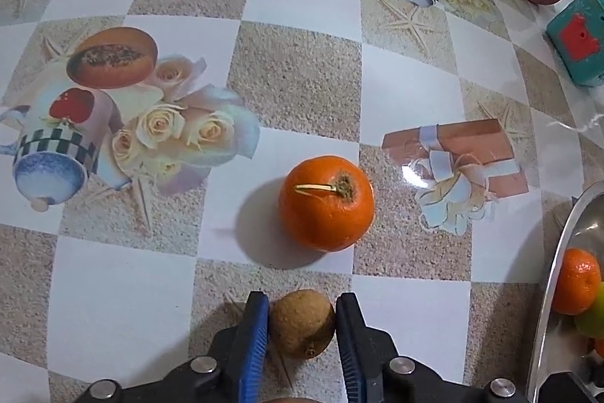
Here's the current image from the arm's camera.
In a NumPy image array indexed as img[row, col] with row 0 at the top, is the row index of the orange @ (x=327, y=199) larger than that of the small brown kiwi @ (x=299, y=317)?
No

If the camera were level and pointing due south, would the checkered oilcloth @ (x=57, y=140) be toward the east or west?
East

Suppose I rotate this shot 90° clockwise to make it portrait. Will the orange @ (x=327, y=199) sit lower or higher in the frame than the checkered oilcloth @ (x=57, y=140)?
Lower

